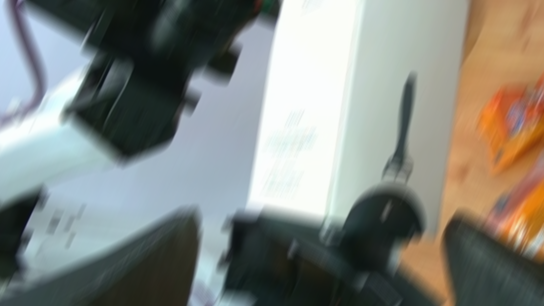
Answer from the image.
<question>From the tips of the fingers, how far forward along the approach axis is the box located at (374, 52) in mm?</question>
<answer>27 millimeters</answer>
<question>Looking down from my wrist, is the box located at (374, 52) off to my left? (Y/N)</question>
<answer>N</answer>
